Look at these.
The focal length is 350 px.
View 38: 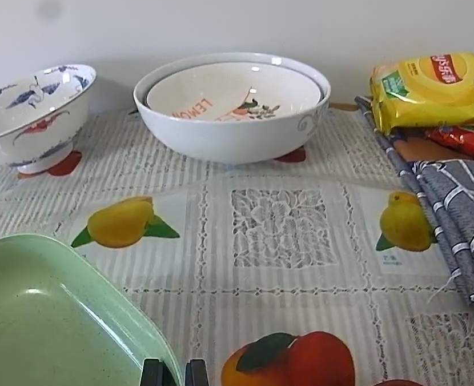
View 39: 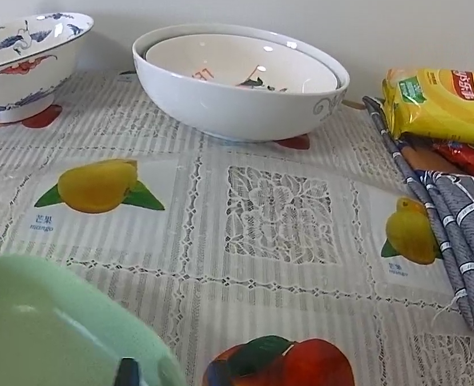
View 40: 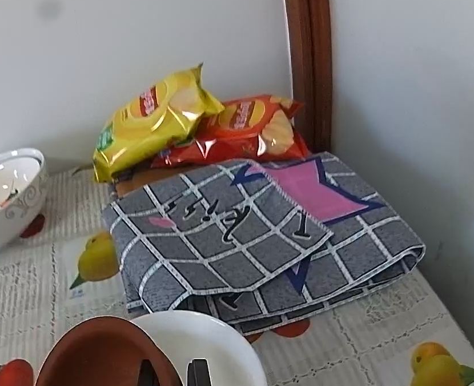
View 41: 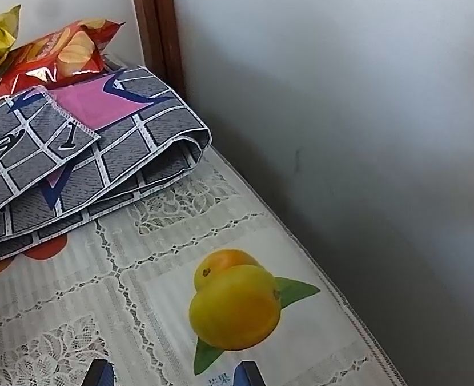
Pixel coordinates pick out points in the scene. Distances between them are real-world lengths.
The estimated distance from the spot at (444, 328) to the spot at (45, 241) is 13.6 inches.
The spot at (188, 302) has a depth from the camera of 7.6 inches.
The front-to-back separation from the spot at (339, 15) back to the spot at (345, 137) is 2.3 inches.
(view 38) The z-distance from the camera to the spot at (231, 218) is 11.2 inches.
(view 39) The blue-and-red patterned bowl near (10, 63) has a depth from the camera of 9.0 inches.
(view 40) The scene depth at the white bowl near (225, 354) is 8.1 inches.
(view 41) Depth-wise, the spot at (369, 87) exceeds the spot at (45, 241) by 2.4 inches.
